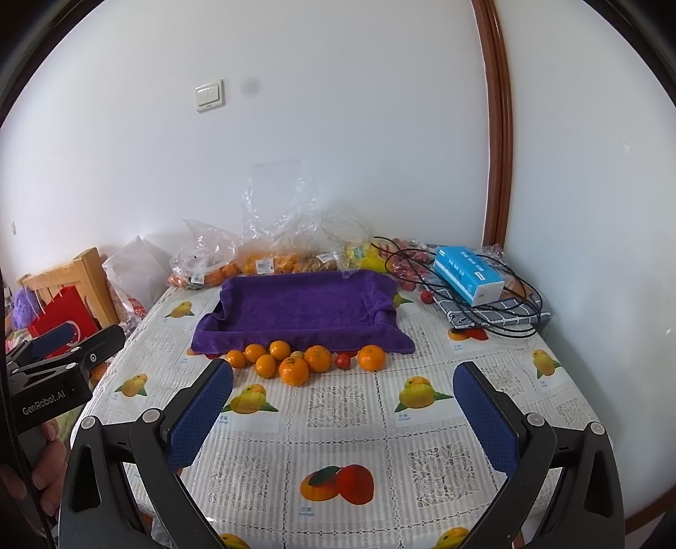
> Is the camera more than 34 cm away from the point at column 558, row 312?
yes
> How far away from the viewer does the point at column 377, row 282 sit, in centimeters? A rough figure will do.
55
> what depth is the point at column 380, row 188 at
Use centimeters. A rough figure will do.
66
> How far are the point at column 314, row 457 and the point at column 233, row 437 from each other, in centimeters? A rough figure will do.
11
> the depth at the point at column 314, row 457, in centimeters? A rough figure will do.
26
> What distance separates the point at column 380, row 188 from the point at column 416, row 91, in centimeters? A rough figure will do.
30
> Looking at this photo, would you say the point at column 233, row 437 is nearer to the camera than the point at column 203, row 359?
yes
